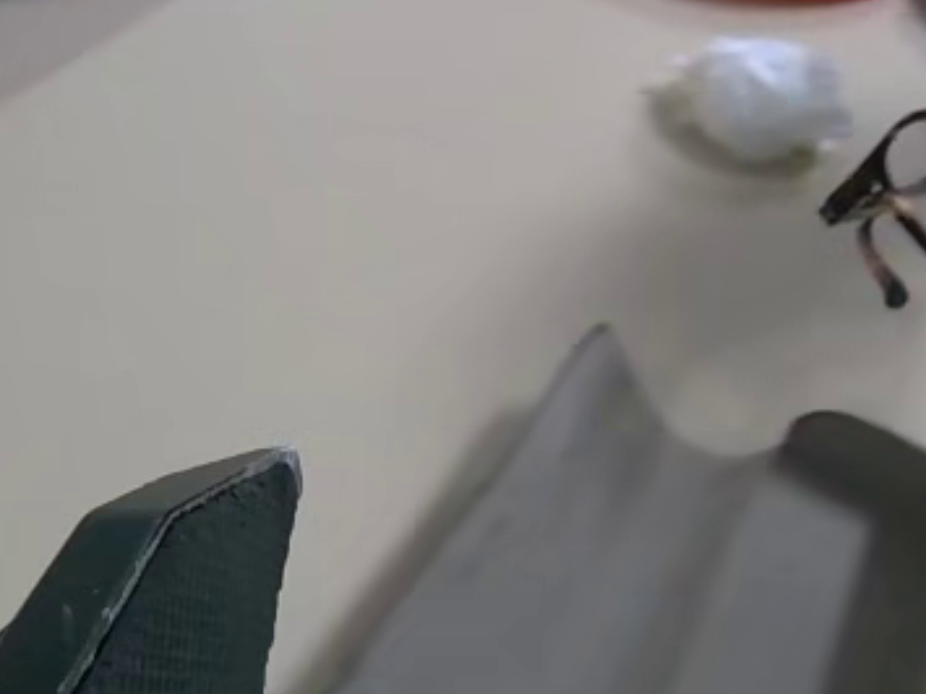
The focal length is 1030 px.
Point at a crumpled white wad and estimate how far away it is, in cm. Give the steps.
Position in the image: (762, 100)
Edges: (751, 40), (751, 165)
Span in pixels = 165 - 40 = 125 px
Actual span ~ 4.9 cm
Depth = focal length * actual span / span in pixels = 1030 * 4.9 / 125 = 40.4 cm
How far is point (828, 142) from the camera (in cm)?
37.8
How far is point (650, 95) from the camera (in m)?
0.423
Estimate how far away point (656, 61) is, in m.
0.444
